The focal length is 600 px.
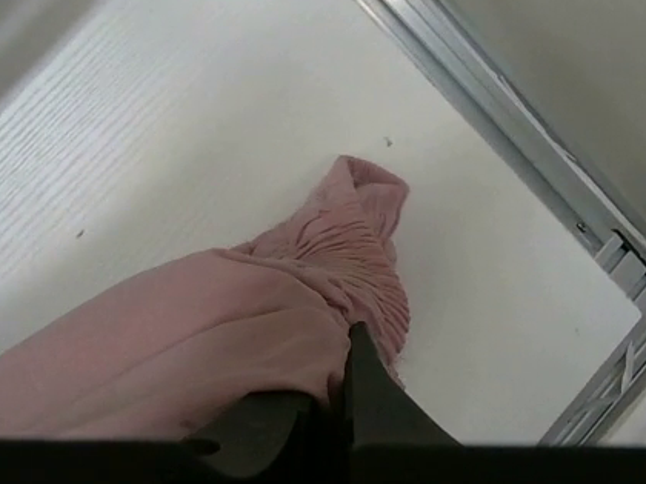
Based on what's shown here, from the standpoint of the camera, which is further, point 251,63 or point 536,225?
point 536,225

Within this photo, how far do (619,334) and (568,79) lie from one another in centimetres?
17.3

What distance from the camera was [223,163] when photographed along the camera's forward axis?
0.33 meters

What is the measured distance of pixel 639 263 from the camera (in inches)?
15.90

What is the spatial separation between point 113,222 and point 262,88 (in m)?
0.10

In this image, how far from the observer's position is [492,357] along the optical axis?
0.37 metres

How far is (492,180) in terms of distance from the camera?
359 mm

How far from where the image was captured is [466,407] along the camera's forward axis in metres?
0.37

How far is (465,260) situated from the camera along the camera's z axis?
0.36m

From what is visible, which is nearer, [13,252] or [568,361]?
[13,252]

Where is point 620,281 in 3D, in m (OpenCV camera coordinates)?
(0.203, 0.027, 0.396)

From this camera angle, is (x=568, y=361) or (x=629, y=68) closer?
(x=629, y=68)

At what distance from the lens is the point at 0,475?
3.3 centimetres

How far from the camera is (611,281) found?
38.4 centimetres

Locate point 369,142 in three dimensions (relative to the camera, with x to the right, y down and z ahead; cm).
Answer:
(2.7, -5.6, 34.1)

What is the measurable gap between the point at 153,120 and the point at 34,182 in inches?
2.57

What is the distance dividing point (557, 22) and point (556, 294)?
16.4 cm

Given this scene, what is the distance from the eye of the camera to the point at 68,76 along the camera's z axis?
12.08 inches

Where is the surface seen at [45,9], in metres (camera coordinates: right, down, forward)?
(-0.133, -0.111, 0.301)

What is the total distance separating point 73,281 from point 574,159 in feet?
1.01

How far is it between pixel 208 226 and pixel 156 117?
6.2 cm
